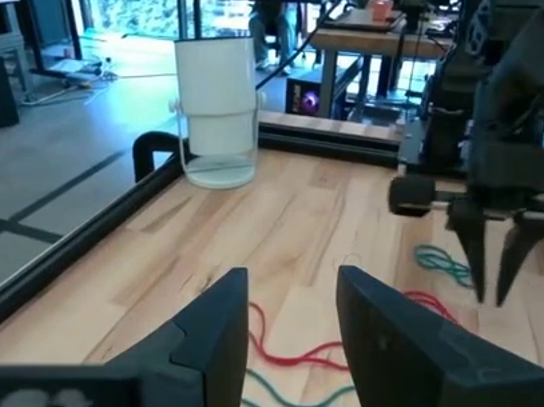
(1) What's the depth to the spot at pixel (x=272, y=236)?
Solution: roughly 20.2 in
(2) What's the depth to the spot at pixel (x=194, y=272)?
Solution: roughly 17.7 in
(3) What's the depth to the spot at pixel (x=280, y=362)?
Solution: roughly 13.9 in
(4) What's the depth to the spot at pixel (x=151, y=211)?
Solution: roughly 21.7 in
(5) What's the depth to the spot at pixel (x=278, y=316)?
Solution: roughly 15.6 in
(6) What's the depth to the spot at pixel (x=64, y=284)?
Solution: roughly 16.7 in
